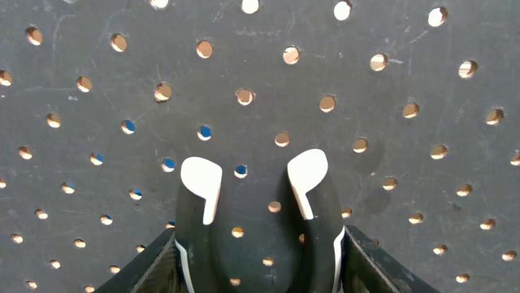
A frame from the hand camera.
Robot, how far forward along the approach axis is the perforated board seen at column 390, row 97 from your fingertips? 1.2 cm
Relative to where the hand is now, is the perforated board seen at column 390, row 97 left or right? Right
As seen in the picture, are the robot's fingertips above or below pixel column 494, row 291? Above
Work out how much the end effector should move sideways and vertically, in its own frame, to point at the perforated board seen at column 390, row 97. Right: 4.1 cm, up: 5.2 cm
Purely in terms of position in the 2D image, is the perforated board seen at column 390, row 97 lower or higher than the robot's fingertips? Higher
